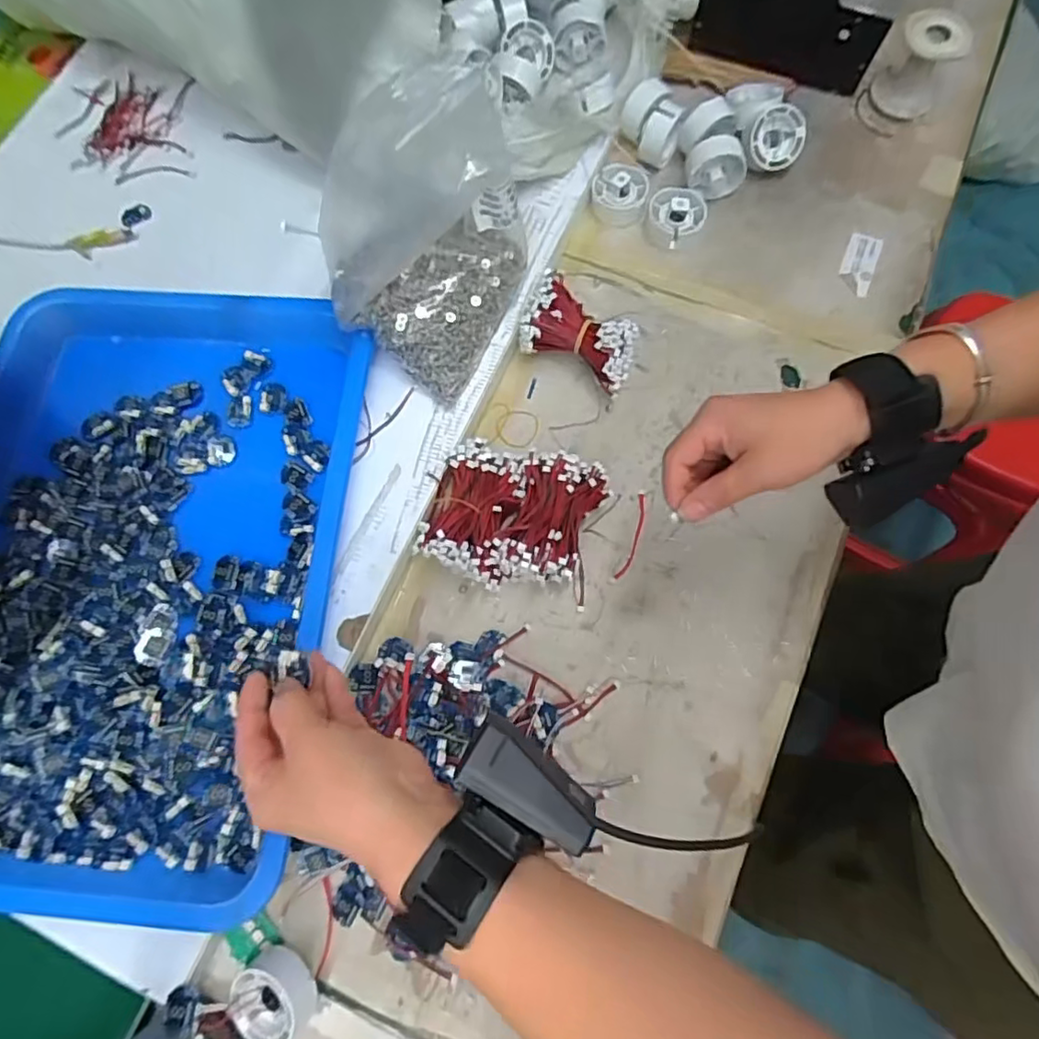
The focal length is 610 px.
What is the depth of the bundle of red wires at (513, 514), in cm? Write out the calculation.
Edges: (415, 540), (584, 580)
Real size: about 14.2 cm
Apparent size = sqrt((584 - 415)^2 + (580 - 540)^2) = 174 px
Distance = focal length * real size / apparent size = 610 * 14.2 / 174 = 49.8 cm
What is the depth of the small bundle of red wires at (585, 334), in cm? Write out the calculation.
Edges: (529, 307), (632, 359)
Real size: about 10.2 cm
Apparent size = sqrt((632 - 529)^2 + (359 - 307)^2) = 115 px
Distance = focal length * real size / apparent size = 610 * 10.2 / 115 = 54.1 cm
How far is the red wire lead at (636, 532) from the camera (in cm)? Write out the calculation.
Edges: (645, 493), (619, 580)
Real size: about 7.7 cm
Apparent size = sqrt((645 - 619)^2 + (580 - 493)^2) = 91 px
Distance = focal length * real size / apparent size = 610 * 7.7 / 91 = 51.6 cm
